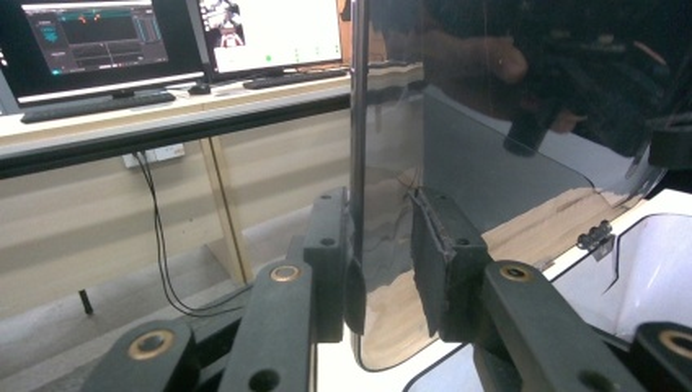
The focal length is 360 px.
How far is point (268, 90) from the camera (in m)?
1.289
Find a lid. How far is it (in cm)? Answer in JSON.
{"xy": [510, 90], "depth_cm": 14.7}
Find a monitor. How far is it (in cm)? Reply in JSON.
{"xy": [268, 36], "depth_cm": 146.5}
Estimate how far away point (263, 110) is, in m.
0.884
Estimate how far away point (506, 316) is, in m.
0.062
